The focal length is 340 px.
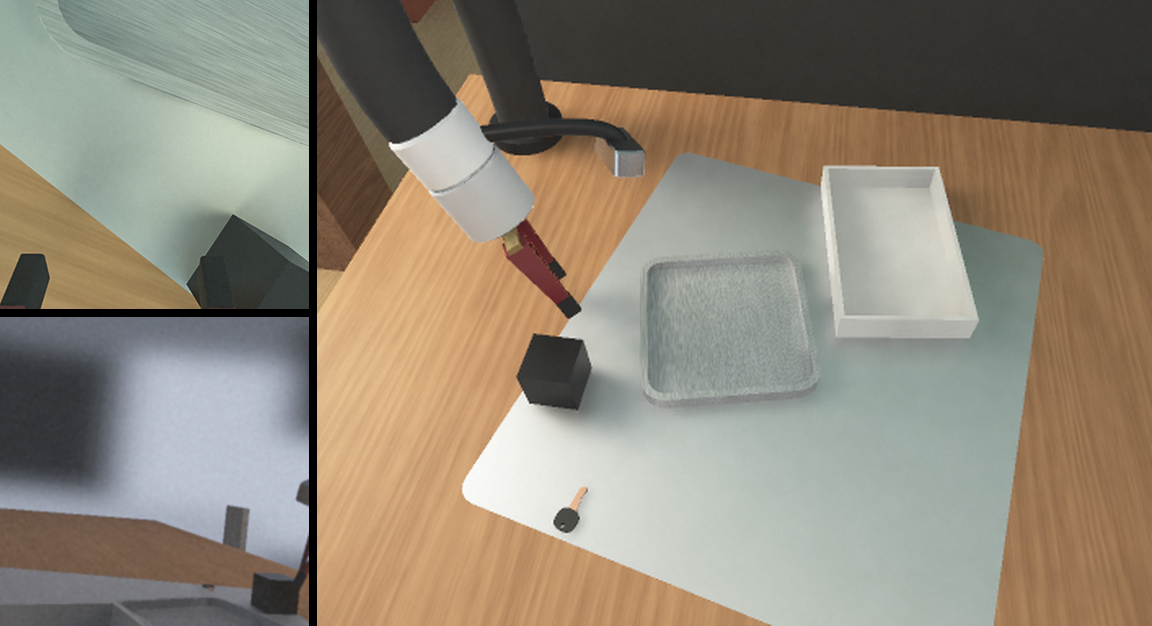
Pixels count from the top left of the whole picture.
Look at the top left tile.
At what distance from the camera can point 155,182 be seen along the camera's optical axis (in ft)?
0.539

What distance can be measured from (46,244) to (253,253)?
0.316 ft

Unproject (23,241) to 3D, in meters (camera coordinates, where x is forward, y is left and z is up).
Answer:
(0.153, 0.059, -0.039)

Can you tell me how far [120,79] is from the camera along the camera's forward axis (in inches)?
5.77

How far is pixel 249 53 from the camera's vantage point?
158 mm

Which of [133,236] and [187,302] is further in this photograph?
[187,302]

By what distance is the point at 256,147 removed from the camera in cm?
17.6

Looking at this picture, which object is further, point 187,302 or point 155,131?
point 187,302

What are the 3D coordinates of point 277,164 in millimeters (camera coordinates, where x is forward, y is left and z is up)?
(183, -66, -6)

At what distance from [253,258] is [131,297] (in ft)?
0.222

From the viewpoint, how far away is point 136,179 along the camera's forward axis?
0.528 feet

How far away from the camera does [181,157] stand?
16.5cm

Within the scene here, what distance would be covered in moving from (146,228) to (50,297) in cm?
5.7

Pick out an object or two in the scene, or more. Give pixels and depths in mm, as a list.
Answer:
- cube (274,282): 141 mm

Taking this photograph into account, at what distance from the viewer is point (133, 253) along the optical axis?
17.1cm

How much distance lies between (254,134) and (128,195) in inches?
2.82

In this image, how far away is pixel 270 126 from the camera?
158 millimetres
